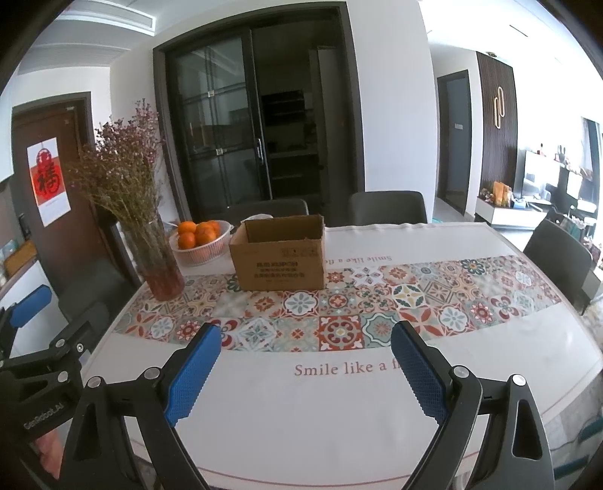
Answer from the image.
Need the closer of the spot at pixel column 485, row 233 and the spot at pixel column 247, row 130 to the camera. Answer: The spot at pixel column 485, row 233
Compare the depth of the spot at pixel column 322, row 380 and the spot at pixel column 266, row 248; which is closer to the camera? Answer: The spot at pixel column 322, row 380
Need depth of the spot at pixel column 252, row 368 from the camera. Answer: 41.9 centimetres
